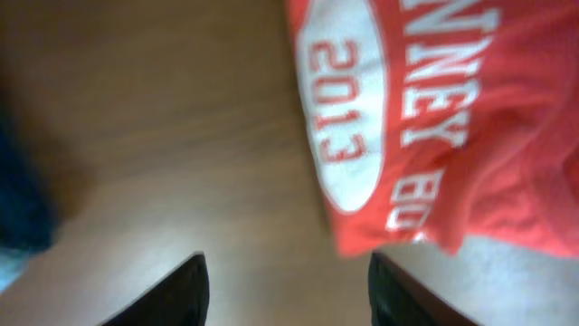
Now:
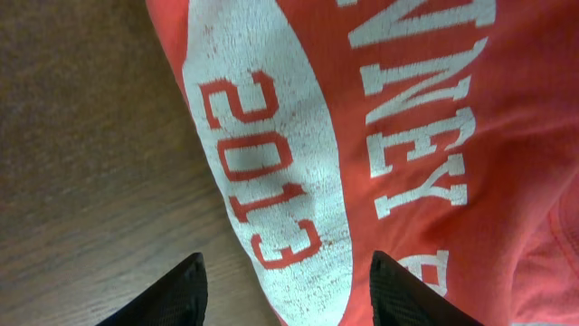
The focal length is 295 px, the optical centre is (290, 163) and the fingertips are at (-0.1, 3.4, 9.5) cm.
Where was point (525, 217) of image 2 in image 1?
[496, 159]
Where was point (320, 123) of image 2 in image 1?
[380, 76]
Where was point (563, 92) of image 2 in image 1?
[546, 80]
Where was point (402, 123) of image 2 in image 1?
[429, 84]
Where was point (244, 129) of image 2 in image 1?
[334, 73]
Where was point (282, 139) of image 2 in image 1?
[355, 82]
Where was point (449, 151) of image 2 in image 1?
[457, 108]
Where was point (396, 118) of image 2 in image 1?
[425, 80]
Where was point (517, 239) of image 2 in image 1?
[488, 169]
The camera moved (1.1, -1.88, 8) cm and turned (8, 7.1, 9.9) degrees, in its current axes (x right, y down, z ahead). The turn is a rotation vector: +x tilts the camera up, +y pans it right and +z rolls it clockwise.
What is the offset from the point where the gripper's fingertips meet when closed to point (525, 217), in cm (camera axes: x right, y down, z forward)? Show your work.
Match in image 1: (496, 159)
Lens distortion: small
Corrected for the turn = (496, 159) rotated by (-8, -7.1, -9.9) degrees = (446, 169)
Shift in x = 446 - 525 = -79 px
Pixels from centre = 446 - 290 = 156 px
Depth = (focal length × move right - pixels from centre × move ahead) / shift = (295 × 1.1 - 156 × 8) / (-79) = (324.5 - 1248) / (-79) = -923.5 / (-79) = 11.7 cm
Right of the camera ≈ 9.5 cm
Down from the camera ≈ 2.2 cm
From the fingertips = (right, down, depth) - fingertips = (9.5, 2.2, 11.7) - (-0.1, 3.4, 9.5) = (9.6, -1.2, 2.2) cm
Would the fingertips close on that exact spot? no
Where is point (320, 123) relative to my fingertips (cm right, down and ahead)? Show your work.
Match in image 1: (380, 76)
Lens distortion: small, but the shift is too small to rely on once the turn is undone
Depth ≈ 10.4 cm
Right of the camera = (x - centre x) × depth / focal length = (320 - 290) × 10.4 / 295 = 1.1 cm
Down from the camera = (y - centre y) × depth / focal length = (123 - 163) × 10.4 / 295 = -1.4 cm
From the fingertips = (right, down, depth) - fingertips = (1.1, -1.4, 10.4) - (-0.1, 3.4, 9.5) = (1.2, -4.8, 0.9) cm
Would the fingertips close on that exact spot? no
